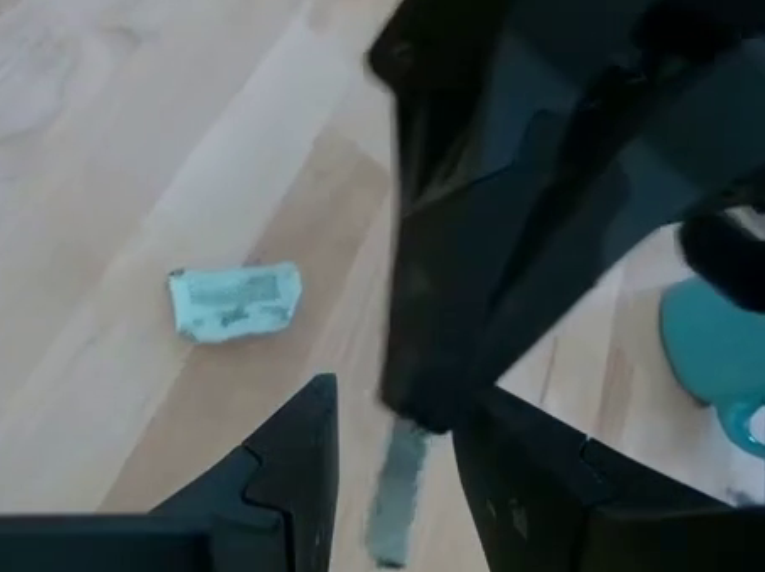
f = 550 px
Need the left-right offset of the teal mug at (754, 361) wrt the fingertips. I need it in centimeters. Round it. Best guess: 25 centimeters right.
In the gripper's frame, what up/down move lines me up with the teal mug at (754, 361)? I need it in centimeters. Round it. Move the gripper 10 centimeters down.
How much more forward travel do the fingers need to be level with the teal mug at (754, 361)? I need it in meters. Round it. Roughly 0.21 meters ahead of the tips.
